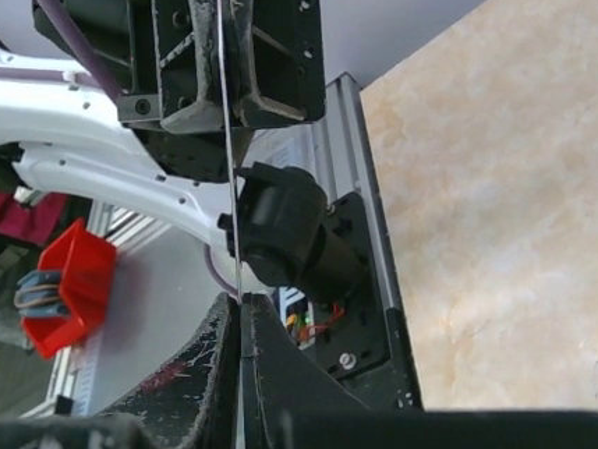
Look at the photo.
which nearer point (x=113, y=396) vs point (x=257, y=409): Point (x=257, y=409)
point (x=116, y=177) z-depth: 48.6 cm
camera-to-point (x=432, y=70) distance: 66.3 cm
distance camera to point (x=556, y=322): 42.7 cm
